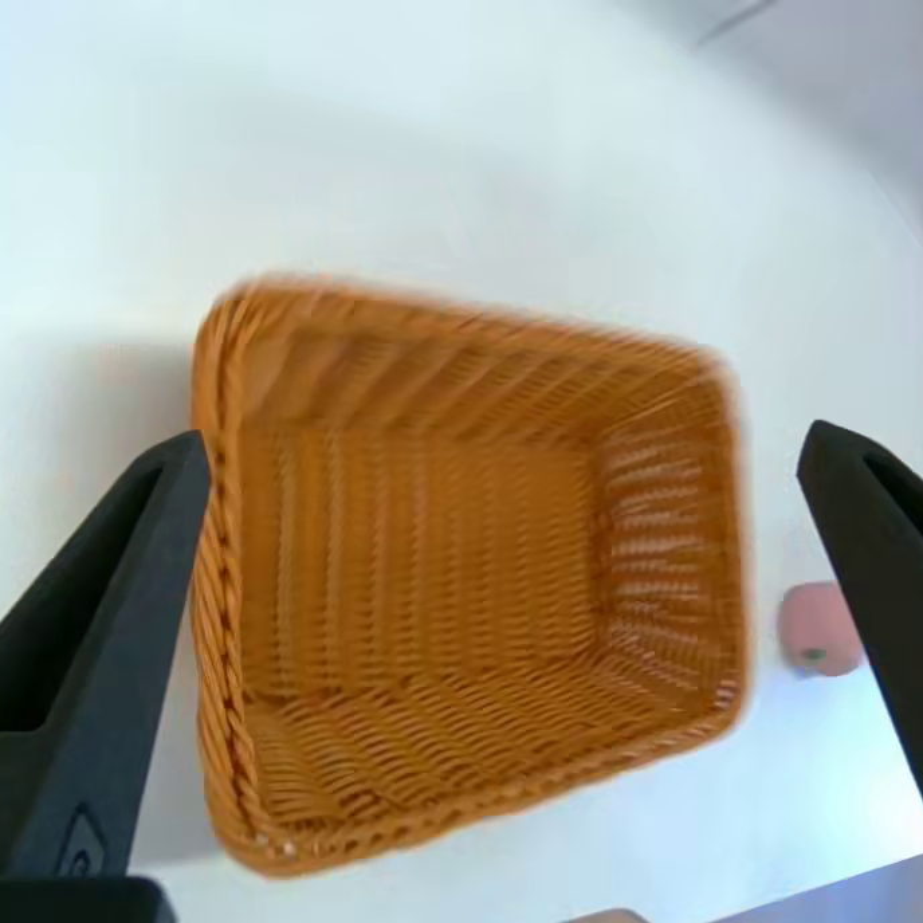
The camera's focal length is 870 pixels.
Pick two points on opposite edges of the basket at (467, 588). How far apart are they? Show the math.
Physical size: about 19.6 cm
Opposite edges: (450, 305), (480, 817)
Size in pixels = sqrt((480 - 450)^2 + (817 - 305)^2) = 513 px
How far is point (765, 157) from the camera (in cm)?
65.7
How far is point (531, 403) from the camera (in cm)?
41.4
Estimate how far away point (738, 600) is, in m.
0.428
